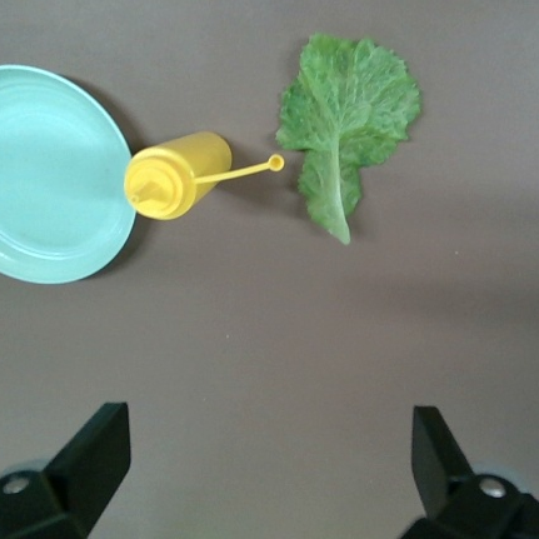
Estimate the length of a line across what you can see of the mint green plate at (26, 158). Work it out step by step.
True span ≈ 19.8 cm
Edge pixels: (18, 65), (36, 281)
Span in the image = √((36 - 18)² + (281 - 65)²) = 217 px
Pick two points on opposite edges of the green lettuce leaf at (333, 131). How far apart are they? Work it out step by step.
True span ≈ 14.0 cm
Edge pixels: (300, 191), (381, 46)
Span in the image = √((381 - 300)² + (191 - 46)²) = 166 px
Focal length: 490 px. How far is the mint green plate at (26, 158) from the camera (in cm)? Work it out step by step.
Distance from the camera = focal length · true span / span in the image = 490 · 19.8 / 217 = 44.7 cm
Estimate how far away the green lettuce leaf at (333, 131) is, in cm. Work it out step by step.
Distance from the camera = focal length · true span / span in the image = 490 · 14.0 / 166 = 41.3 cm
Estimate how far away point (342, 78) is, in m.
0.404
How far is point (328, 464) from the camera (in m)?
0.543
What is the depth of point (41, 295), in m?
0.498
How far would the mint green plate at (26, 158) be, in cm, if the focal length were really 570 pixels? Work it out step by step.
Distance from the camera = focal length · true span / span in the image = 570 · 19.8 / 217 = 52.0 cm
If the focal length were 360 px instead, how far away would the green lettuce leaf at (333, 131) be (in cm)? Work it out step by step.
Distance from the camera = focal length · true span / span in the image = 360 · 14.0 / 166 = 30.4 cm
